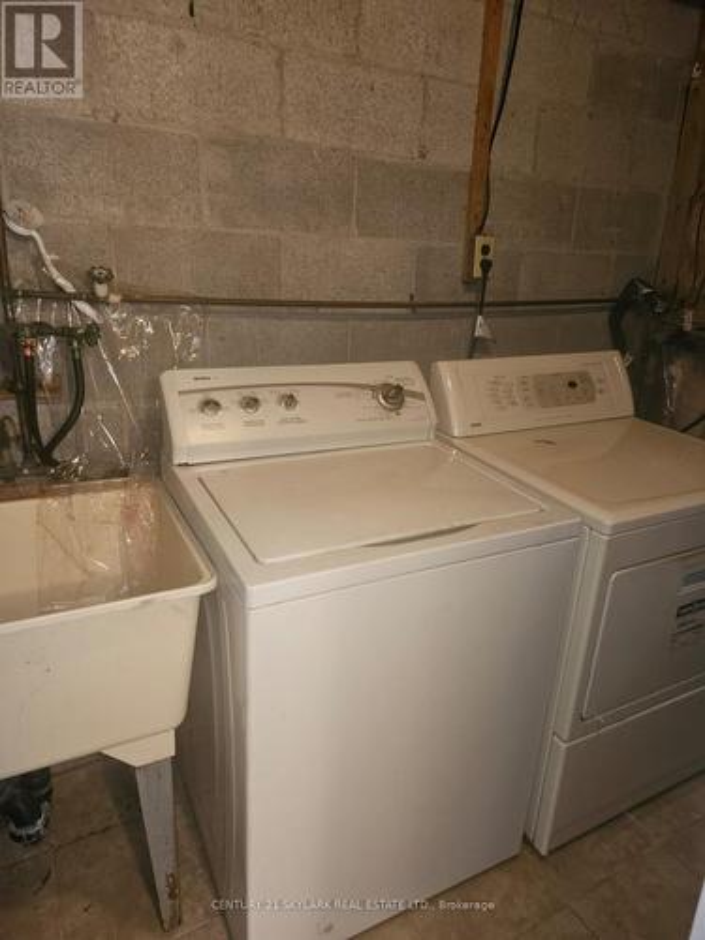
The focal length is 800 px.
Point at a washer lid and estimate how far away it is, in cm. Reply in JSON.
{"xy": [358, 501], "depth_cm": 142.1}
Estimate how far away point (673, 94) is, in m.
2.188
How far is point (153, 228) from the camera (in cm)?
160.7
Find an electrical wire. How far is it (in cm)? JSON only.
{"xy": [480, 305], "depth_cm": 204.6}
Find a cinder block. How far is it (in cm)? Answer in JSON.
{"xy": [181, 78], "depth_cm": 154.7}
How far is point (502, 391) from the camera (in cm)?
185.0
